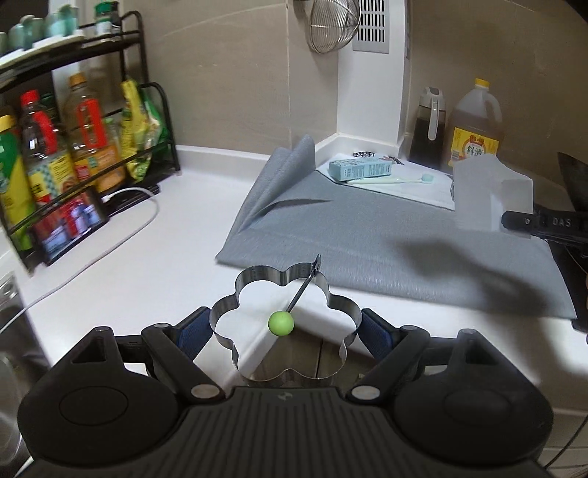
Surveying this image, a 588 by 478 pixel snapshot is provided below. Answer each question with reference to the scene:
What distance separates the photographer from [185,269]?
1.172ft

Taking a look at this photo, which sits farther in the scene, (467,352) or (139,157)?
(139,157)

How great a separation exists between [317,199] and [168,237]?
0.846 feet

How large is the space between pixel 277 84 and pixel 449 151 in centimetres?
44.1

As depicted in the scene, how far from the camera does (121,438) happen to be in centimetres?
3.8

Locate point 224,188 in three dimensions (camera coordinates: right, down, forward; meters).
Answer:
(-0.134, -0.123, 0.547)

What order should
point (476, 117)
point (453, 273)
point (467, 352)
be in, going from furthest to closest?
point (476, 117) > point (453, 273) > point (467, 352)

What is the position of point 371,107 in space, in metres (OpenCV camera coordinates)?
(0.200, -0.341, 0.584)

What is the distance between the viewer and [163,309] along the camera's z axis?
30.0cm

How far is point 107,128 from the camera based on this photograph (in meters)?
0.44

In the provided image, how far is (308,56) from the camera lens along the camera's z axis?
17.37 inches

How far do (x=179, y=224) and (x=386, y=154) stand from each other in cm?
50.0

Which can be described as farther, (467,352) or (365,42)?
(365,42)

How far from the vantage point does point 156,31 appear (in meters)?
0.47

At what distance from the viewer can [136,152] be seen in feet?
1.67

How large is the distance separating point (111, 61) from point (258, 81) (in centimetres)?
46.0

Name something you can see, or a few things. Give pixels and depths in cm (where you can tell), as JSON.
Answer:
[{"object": "phone", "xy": [74, 224], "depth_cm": 40.4}, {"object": "green knob", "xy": [281, 322]}, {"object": "mint toothbrush", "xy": [389, 179], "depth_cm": 53.4}, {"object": "flower-shaped steel ring mould", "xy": [257, 276]}, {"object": "teal carton", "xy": [358, 169], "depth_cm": 52.5}, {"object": "bottle rack", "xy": [74, 147], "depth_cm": 39.1}]

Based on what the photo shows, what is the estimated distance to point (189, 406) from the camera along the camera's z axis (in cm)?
5.7
